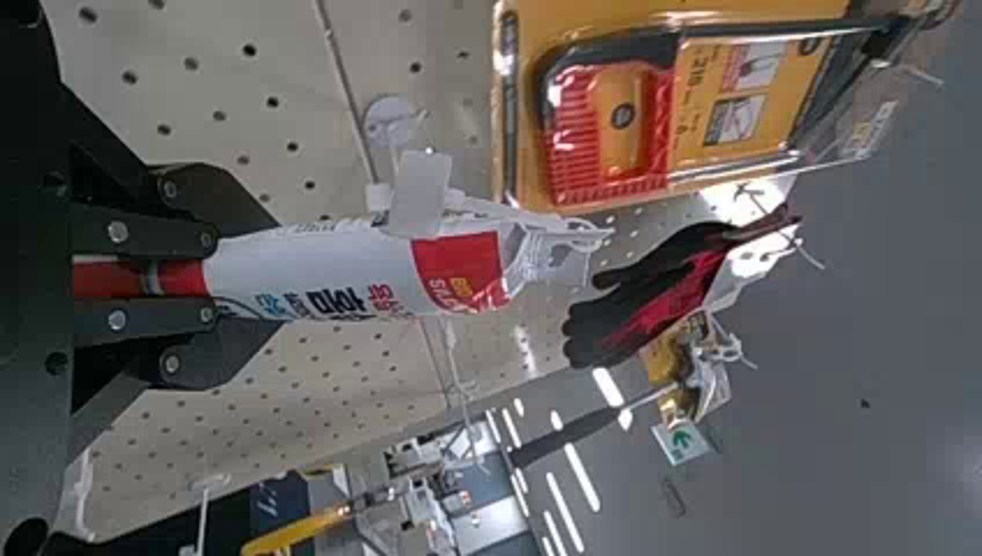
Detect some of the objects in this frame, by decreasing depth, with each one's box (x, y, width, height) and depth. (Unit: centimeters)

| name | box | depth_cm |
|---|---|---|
| metal pegboard hook | [702, 310, 58, 61] | 58.0 |
| metal pegboard hook | [190, 473, 42, 83] | 52.7 |
| black red work glove | [563, 204, 236, 164] | 38.3 |
| metal pegboard hook | [313, 0, 67, 183] | 31.1 |
| metal pegboard hook | [364, 95, 64, 53] | 30.5 |

